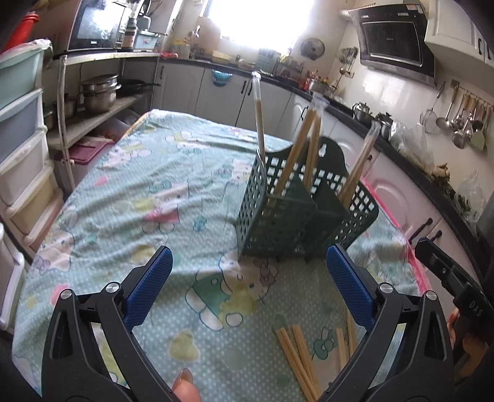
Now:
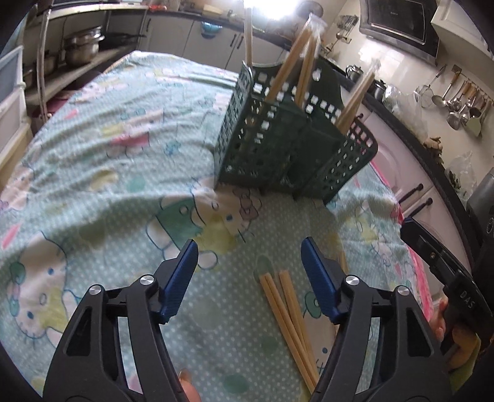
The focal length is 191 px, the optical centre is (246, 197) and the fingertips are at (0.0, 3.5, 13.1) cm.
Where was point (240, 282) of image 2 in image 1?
[260, 335]
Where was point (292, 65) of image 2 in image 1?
[300, 146]
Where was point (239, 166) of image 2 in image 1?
[258, 243]
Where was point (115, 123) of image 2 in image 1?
[145, 196]
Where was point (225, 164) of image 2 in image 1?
[247, 243]
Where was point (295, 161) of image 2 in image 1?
[305, 234]
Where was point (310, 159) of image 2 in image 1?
[318, 232]
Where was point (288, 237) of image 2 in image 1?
[300, 297]
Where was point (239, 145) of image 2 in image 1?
[258, 229]
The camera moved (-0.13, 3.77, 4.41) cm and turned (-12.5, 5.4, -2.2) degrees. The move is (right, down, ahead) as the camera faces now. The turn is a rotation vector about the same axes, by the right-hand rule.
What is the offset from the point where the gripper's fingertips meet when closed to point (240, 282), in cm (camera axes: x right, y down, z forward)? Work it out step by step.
In image 1: (260, 335)
Lens distortion: too large to triangulate
Depth by eye ≈ 15.2 cm
Right of the camera ≈ -0.6 cm
Down from the camera ≈ 7.2 cm
From the fingertips = (right, down, depth) - fingertips = (-0.6, 7.2, 15.2) - (0.0, 3.5, 13.1) = (-0.6, 3.7, 2.1) cm
Would the fingertips close on that exact spot? no
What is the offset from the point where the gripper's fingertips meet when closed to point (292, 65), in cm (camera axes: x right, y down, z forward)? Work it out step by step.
In image 1: (300, 146)
Lens distortion: too large to triangulate
Depth by eye ≈ 16.6 cm
Right of the camera ≈ 5.0 cm
Down from the camera ≈ -14.3 cm
From the fingertips = (right, down, depth) - fingertips = (5.0, -14.3, 16.6) - (0.0, 3.5, 13.1) = (5.0, -17.8, 3.5) cm
Would the fingertips close on that exact spot? no
